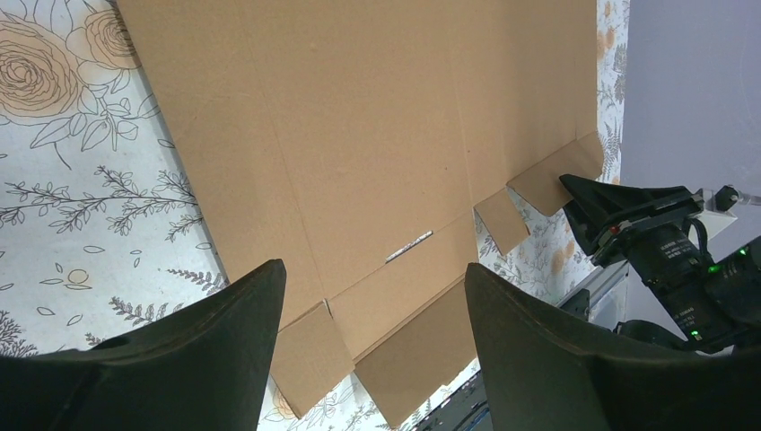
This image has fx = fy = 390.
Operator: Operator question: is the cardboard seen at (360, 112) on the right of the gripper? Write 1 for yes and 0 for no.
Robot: 0
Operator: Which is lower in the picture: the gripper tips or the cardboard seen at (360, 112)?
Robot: the gripper tips
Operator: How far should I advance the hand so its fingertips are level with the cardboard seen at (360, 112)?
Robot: 15.6 cm
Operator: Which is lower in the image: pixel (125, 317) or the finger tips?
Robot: pixel (125, 317)
